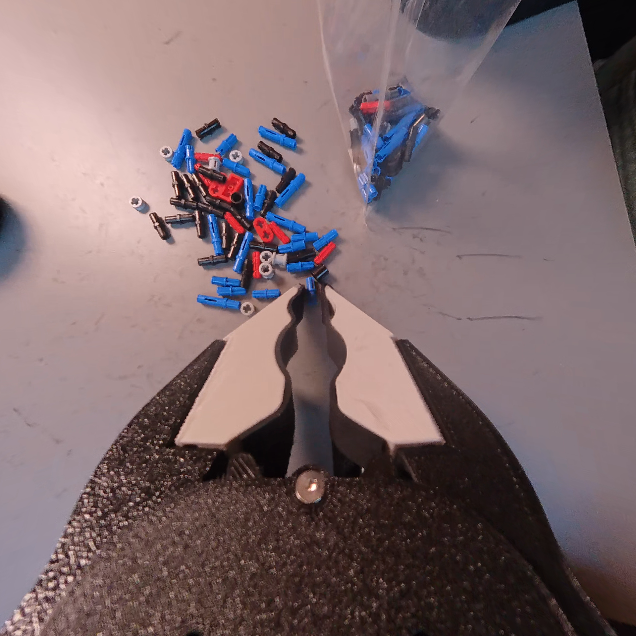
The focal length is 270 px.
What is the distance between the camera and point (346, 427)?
7.1 cm
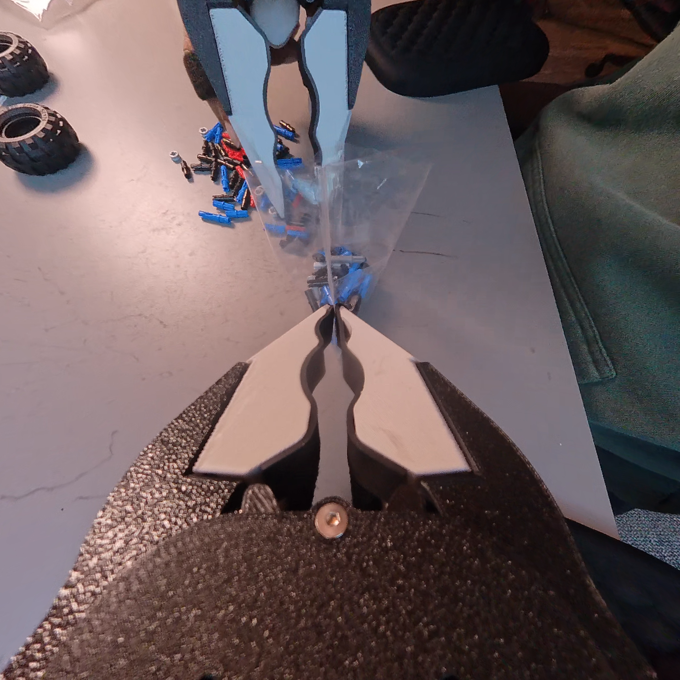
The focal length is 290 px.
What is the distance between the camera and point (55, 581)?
13.7 cm
